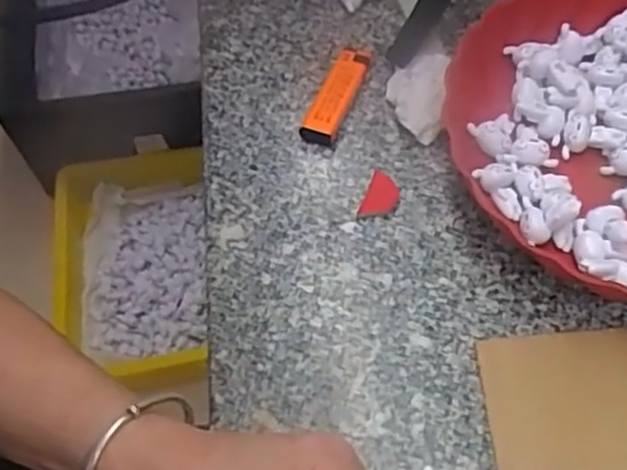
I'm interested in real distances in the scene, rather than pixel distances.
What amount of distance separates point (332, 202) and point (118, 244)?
3.012ft

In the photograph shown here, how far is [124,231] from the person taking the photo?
1.31 m

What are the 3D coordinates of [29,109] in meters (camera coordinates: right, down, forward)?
(-0.480, -0.214, 1.294)

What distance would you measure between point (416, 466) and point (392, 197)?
6.50 inches

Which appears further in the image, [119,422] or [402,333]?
[402,333]

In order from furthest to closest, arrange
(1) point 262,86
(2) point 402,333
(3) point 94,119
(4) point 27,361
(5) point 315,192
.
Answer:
(3) point 94,119 > (1) point 262,86 > (5) point 315,192 > (2) point 402,333 > (4) point 27,361

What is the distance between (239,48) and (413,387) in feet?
0.93

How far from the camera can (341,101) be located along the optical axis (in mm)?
477

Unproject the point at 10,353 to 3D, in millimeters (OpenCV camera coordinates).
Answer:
(-136, 54, 343)

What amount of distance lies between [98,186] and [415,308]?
1012 millimetres

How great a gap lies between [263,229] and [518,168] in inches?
6.32

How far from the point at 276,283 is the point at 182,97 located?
2.953ft

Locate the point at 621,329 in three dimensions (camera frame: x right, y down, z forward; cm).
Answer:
(17.2, 5.3, 38.5)

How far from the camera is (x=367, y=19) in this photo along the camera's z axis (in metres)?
0.54

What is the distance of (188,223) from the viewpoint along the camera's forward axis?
1.28m

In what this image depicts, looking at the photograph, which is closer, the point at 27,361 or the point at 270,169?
the point at 27,361

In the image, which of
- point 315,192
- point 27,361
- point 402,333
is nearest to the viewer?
point 27,361

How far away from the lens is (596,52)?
1.566ft

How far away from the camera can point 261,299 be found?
0.41 metres

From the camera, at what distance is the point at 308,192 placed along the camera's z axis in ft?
1.50

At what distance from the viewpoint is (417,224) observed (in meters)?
0.44

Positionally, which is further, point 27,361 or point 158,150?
point 158,150

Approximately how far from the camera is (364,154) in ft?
1.54
